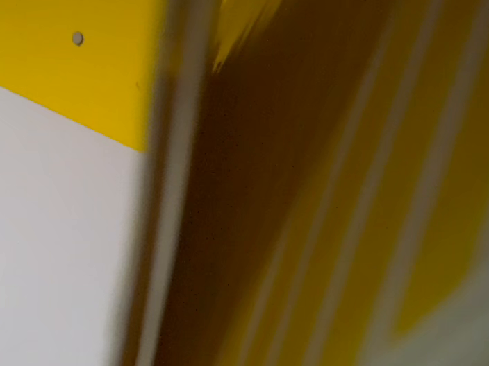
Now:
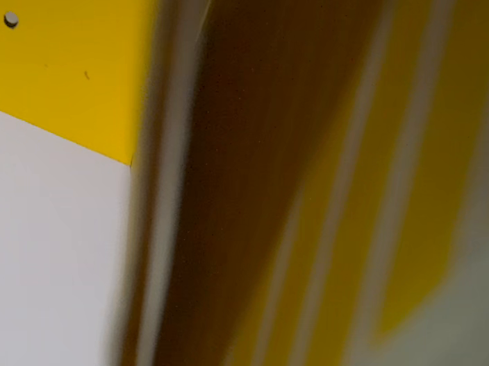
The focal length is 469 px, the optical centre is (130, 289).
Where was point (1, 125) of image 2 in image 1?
[48, 142]
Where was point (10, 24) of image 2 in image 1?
[76, 42]
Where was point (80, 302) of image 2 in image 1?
[111, 313]
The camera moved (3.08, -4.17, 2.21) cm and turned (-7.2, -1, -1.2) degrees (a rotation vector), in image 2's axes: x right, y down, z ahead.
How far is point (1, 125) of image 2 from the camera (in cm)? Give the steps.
Same point in image 1: (48, 142)
Lens distortion: small, but non-square pixels can throw off triangulation
Depth by eye ~ 29.0 cm
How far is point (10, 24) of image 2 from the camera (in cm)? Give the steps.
Same point in image 1: (76, 42)
Lens distortion: small, but non-square pixels can throw off triangulation
Depth by eye ~ 20.0 cm
